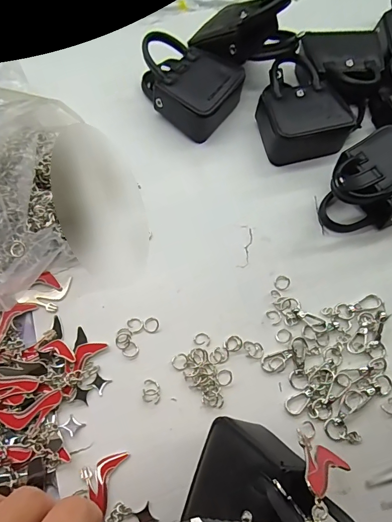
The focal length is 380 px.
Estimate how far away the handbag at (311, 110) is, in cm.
36.2
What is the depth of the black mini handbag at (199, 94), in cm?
36.6
